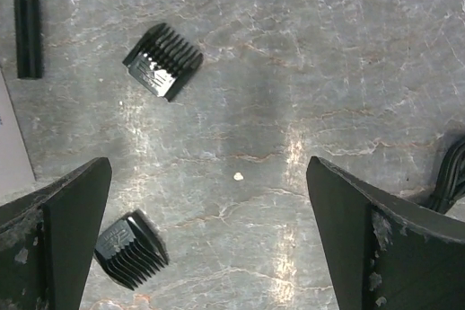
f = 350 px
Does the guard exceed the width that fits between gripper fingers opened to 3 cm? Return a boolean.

true

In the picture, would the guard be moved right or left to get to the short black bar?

left

